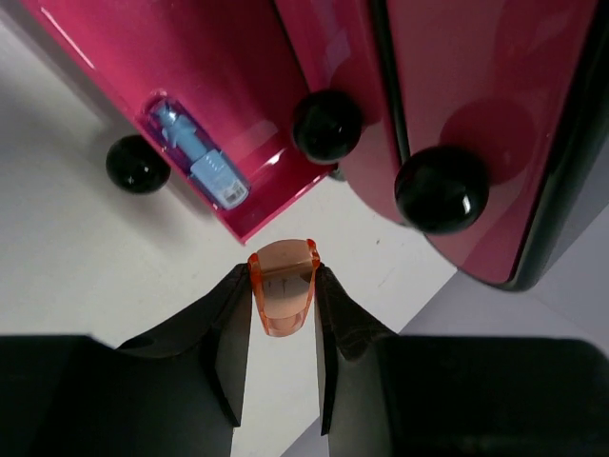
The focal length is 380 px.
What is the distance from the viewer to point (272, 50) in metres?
0.22

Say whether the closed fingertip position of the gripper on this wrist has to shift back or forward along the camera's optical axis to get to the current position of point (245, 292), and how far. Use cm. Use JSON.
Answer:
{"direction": "back", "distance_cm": 3.0}

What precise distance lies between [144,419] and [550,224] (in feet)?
0.41

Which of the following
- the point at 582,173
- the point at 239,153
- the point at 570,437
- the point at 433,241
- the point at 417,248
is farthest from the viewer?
the point at 417,248

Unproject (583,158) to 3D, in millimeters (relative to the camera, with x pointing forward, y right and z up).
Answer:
(91, 70, 18)

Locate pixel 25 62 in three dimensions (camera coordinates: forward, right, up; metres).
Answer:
(0.160, -0.118, 0.073)

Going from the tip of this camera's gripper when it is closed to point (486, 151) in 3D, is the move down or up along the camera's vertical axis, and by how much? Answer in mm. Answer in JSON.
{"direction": "up", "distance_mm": 41}

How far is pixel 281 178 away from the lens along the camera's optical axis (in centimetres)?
26.1

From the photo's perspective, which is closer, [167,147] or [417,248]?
[167,147]

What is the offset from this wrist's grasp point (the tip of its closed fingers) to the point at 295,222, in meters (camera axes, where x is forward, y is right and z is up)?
(0.195, 0.004, 0.026)

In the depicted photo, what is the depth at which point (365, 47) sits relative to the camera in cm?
11.8

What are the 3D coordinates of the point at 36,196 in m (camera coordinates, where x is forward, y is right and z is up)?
(0.192, -0.135, 0.018)

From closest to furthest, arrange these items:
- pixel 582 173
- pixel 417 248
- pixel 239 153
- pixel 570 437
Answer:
1. pixel 570 437
2. pixel 582 173
3. pixel 239 153
4. pixel 417 248

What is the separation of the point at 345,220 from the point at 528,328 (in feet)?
1.94

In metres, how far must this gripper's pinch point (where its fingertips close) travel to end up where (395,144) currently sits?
0.07

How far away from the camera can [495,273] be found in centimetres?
16.9

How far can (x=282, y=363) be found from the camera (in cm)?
49.6

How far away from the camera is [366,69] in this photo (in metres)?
0.13

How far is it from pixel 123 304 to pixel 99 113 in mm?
140

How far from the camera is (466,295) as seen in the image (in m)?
0.83

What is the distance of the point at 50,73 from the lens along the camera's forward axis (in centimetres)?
16.7

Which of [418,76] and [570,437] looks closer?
[570,437]

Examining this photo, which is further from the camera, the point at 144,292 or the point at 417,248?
the point at 417,248

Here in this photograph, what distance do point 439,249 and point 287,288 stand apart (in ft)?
0.33

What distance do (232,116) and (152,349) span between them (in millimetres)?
186

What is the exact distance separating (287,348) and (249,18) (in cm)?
38.9

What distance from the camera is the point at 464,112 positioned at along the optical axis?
4.18 inches
